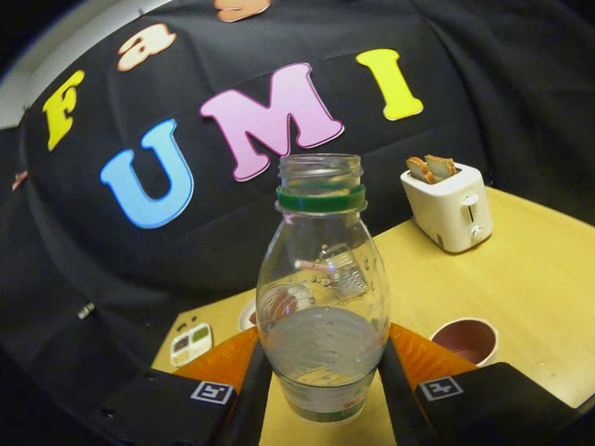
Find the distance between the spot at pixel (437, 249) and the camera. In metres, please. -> Close to 0.484 metres.
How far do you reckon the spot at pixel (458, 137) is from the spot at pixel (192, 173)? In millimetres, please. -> Somewhere around 875 millimetres.
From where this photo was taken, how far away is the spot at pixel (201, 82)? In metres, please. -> Roughly 0.581 metres from the viewpoint.
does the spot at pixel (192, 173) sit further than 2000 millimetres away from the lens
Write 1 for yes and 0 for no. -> 0
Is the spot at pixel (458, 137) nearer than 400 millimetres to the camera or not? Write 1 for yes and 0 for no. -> 0
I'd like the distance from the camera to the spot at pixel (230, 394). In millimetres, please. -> The depth is 66 millimetres.
